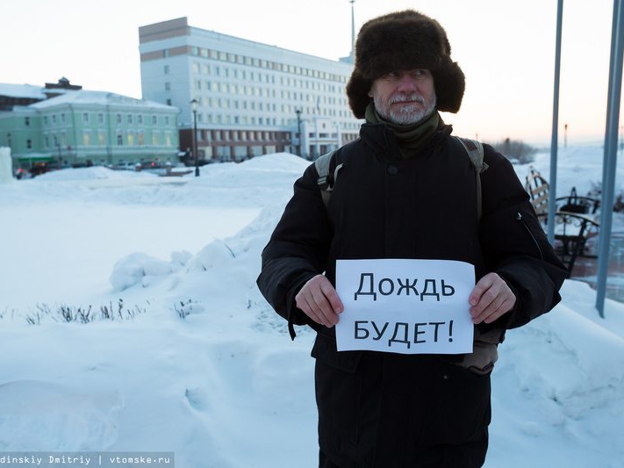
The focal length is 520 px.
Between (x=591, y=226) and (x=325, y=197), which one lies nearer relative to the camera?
(x=325, y=197)

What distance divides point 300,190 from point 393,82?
1.72 feet

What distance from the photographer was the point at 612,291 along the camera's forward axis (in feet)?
20.2

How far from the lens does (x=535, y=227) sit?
178 centimetres

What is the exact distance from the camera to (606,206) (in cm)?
464

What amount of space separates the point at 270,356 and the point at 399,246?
214 cm

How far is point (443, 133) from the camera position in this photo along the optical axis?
1786mm

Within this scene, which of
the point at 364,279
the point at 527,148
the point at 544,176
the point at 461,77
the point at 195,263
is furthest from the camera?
the point at 527,148

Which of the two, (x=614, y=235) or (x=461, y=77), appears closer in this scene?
(x=461, y=77)

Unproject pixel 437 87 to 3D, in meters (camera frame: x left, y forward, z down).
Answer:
(-0.49, 2.03, -0.58)

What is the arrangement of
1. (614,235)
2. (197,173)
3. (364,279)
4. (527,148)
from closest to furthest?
(364,279) < (614,235) < (197,173) < (527,148)

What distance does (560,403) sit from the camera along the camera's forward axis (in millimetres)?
3281

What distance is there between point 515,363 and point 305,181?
262 centimetres

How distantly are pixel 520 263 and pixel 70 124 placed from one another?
67822 millimetres

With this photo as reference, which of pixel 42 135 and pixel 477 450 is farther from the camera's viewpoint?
pixel 42 135

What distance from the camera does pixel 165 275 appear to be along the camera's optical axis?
6795mm

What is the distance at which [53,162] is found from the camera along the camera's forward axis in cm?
5646

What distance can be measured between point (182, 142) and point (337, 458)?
75.8 metres

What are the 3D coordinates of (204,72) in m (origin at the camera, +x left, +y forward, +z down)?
(16.36, 79.40, -24.68)

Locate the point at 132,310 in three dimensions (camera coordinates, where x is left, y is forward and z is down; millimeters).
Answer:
(1747, 5081, 745)

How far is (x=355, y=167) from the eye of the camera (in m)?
1.83

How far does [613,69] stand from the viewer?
473 centimetres

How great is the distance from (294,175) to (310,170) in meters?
21.6
